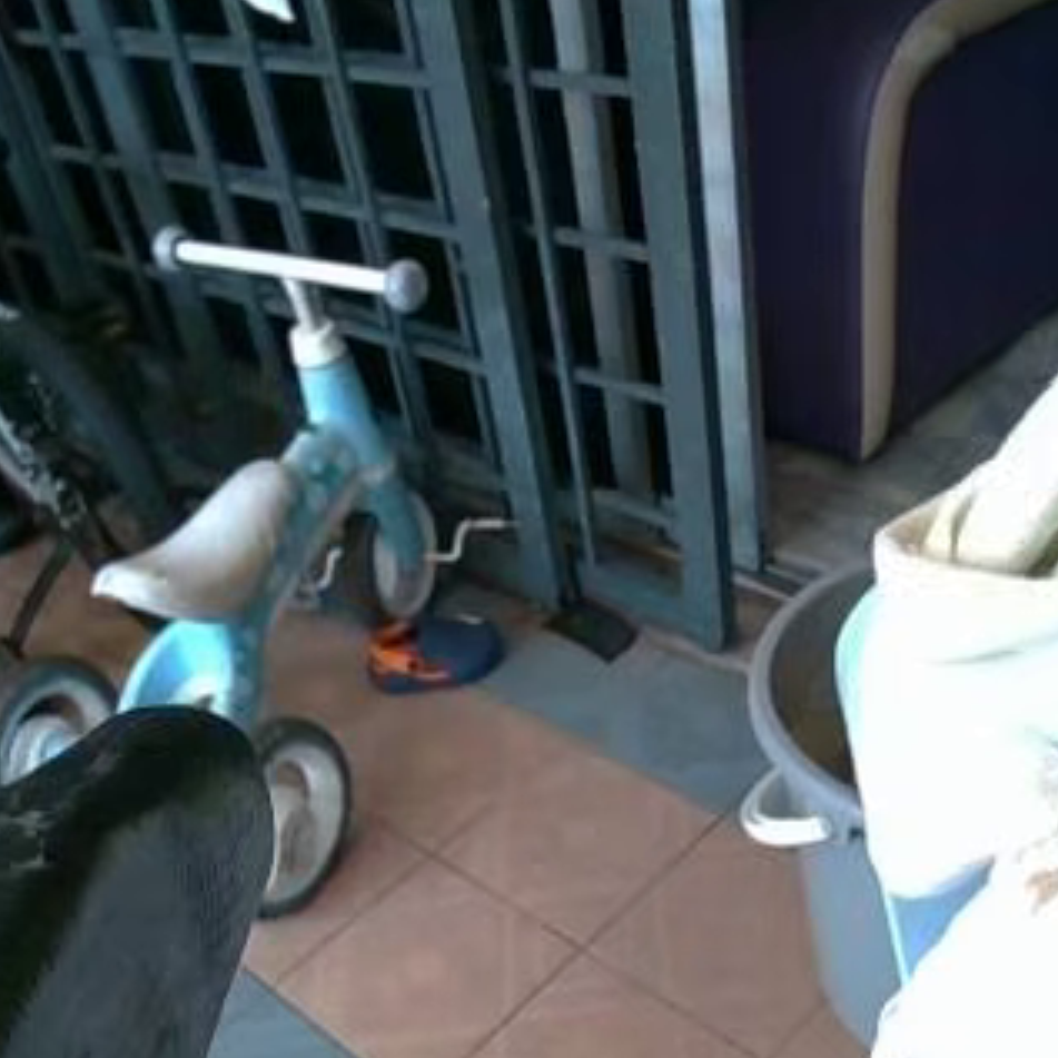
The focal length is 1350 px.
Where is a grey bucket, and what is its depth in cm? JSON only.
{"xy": [802, 806], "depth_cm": 83.9}
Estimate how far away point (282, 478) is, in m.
1.221
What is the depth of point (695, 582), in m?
1.258
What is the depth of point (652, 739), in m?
1.235
